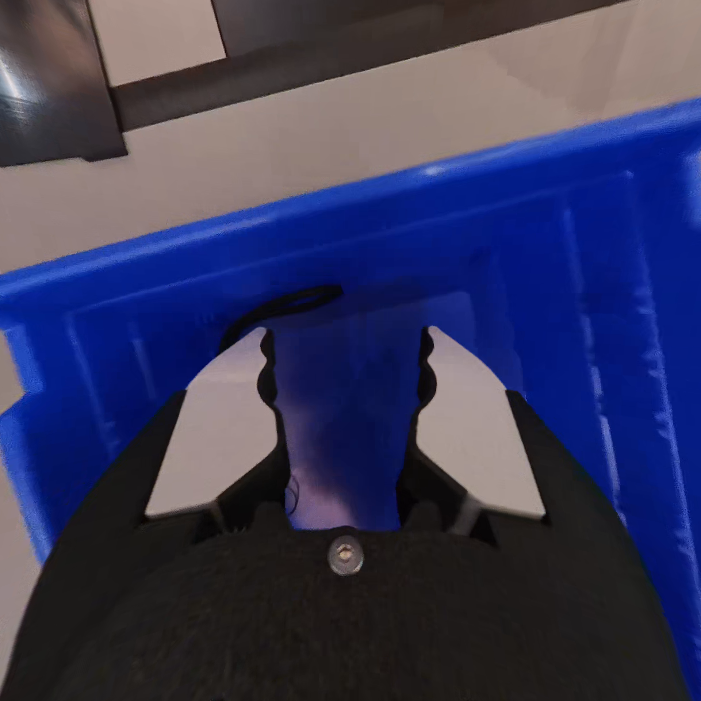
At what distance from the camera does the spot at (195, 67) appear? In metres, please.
0.167 metres.
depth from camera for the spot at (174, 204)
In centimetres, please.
17.4 centimetres.
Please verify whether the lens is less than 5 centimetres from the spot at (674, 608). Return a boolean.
False
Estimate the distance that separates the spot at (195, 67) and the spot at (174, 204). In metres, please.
0.077 metres.
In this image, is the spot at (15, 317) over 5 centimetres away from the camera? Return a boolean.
True
